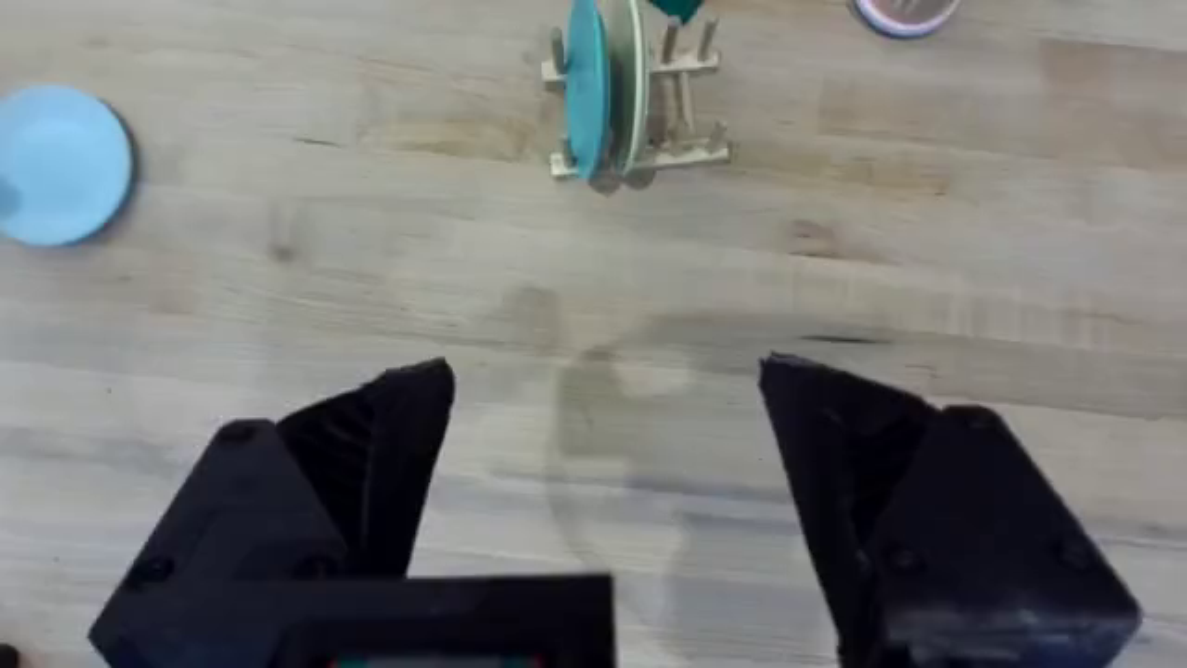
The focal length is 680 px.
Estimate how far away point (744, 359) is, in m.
0.487
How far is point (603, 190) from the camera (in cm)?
49.2
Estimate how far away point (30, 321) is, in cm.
48.4
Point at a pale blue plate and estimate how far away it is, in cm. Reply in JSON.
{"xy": [60, 164], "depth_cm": 48.5}
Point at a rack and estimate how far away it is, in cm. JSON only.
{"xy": [635, 108], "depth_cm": 38.5}
